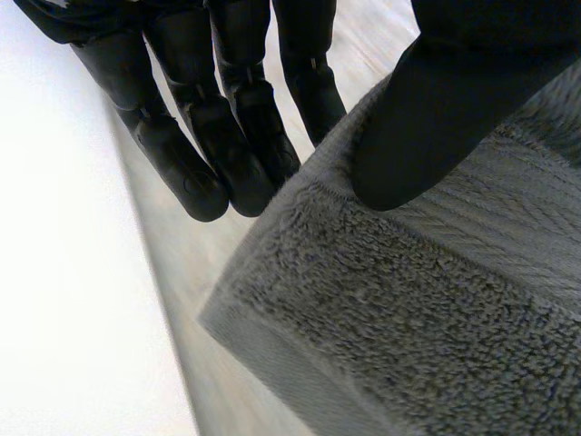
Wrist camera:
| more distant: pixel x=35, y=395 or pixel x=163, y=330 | pixel x=163, y=330 |
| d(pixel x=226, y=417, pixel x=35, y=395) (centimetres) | 24.8 |
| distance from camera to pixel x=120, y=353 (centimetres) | 54.5 |
